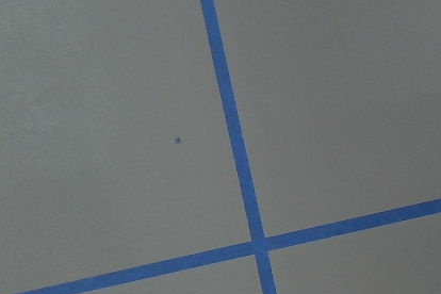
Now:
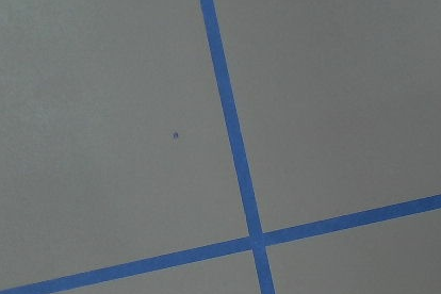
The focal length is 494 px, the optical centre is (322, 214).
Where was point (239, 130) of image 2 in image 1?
[240, 135]
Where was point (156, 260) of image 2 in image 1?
[158, 265]
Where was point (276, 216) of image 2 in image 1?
[278, 221]
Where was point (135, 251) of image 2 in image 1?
[137, 257]
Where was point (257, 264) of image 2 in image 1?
[259, 269]
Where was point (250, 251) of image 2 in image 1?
[253, 256]
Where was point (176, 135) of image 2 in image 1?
[178, 141]
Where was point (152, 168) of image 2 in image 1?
[154, 174]
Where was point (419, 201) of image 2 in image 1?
[421, 205]
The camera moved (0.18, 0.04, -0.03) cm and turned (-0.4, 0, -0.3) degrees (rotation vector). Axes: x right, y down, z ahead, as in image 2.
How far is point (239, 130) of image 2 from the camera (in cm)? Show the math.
In image 1: (240, 135)
Lens distortion: small
With the camera's turn undone = (240, 135) rotated by (0.4, 0, 0.3) degrees = (240, 131)
Disparity in x = 240 − 239 = 1 px, too small to triangulate
Depth by eye ≈ 37.4 cm
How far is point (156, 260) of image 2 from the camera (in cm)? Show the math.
In image 1: (158, 265)
Lens distortion: small
With the camera's turn undone = (158, 265) rotated by (0.4, 0, 0.3) degrees = (158, 261)
Disparity in x = 158 − 156 = 2 px, too small to triangulate
Depth by eye ≈ 37.4 cm
